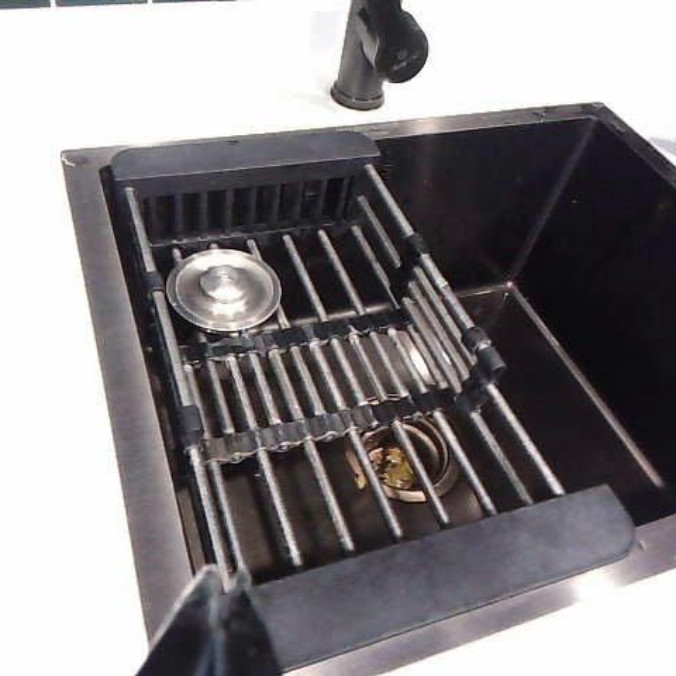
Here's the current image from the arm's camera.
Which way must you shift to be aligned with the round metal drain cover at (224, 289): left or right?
Left.
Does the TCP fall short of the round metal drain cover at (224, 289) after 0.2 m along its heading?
Yes.
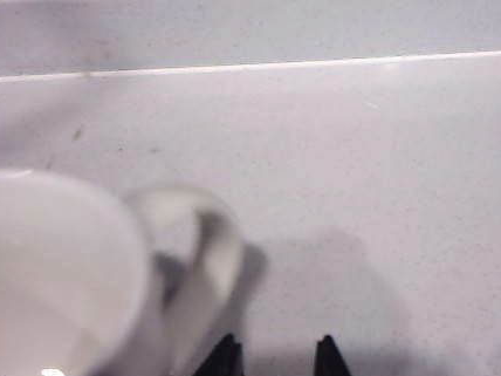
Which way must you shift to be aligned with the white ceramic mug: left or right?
Left.
